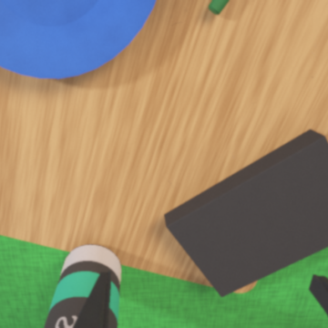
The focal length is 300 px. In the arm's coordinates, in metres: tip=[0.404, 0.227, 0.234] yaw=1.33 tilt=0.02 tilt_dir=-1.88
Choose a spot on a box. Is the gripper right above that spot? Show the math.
Box: at (269, 214)
Spot straight below the gripper: (164, 136)
Error right in the picture ≈ 0.083 m
Error up in the picture ≈ -0.056 m
Picture right, in the arm's axes = (cos(yaw), sin(yaw)) = (cos(1.33), sin(1.33)) = (0.238, 0.971)
Picture up, in the arm's axes = (-sin(yaw), cos(yaw)) = (-0.971, 0.238)
Move = error right × picture right + error up × picture up = 0.083 × (0.238, 0.971) + (-0.056) × (-0.971, 0.238) = (0.074, 0.067) m
Target = tip + move = (0.404, 0.227) + (0.074, 0.067) = (0.478, 0.294) m
Distance to move = √(0.074² + 0.067²) = 0.100 m
Lined up (within 0.02 m)? 0.100 ≥ 0.02, so no
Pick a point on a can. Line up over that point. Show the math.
Can: at (81, 283)
Spot straight below the gripper: (164, 136)
Error right in the picture ≈ -0.061 m
Error up in the picture ≈ -0.100 m
Picture right, in the arm's axes = (cos(yaw), sin(yaw)) = (cos(1.33), sin(1.33)) = (0.238, 0.971)
Picture up, in the arm's axes = (-sin(yaw), cos(yaw)) = (-0.971, 0.238)
Move = error right × picture right + error up × picture up = -0.061 × (0.238, 0.971) + (-0.100) × (-0.971, 0.238) = (0.083, -0.083) m
Target = tip + move = (0.404, 0.227) + (0.083, -0.083) = (0.487, 0.144) m
Distance to move = √(0.083² + (-0.083)²) = 0.117 m
Lined up before moving (within 0.02 m)? 0.117 ≥ 0.02, so no
